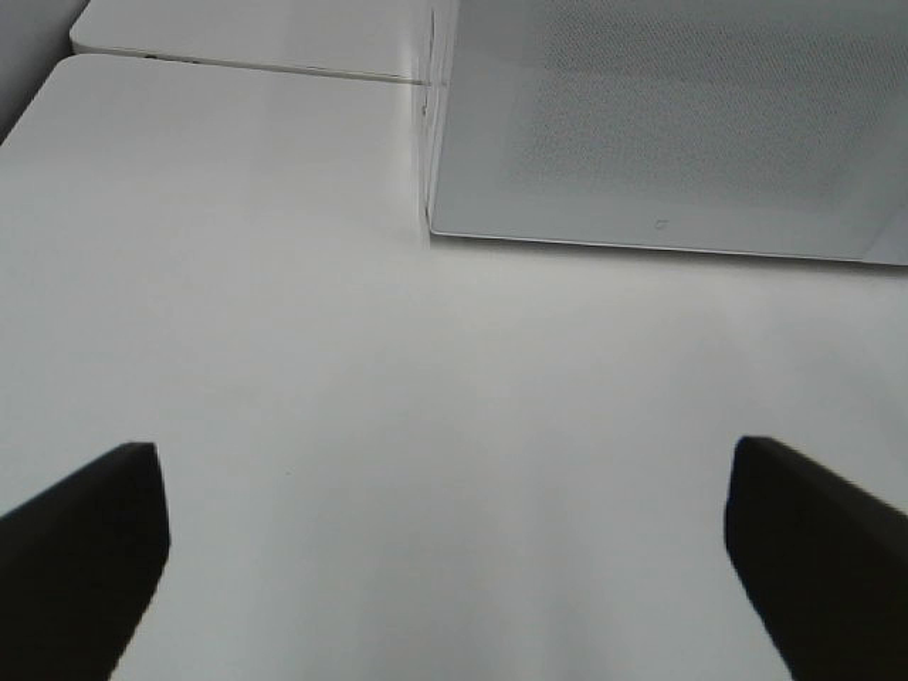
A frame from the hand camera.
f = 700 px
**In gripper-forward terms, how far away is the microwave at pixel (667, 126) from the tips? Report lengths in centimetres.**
~36.3 cm

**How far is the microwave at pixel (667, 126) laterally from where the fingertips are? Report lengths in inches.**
right 5.7 in

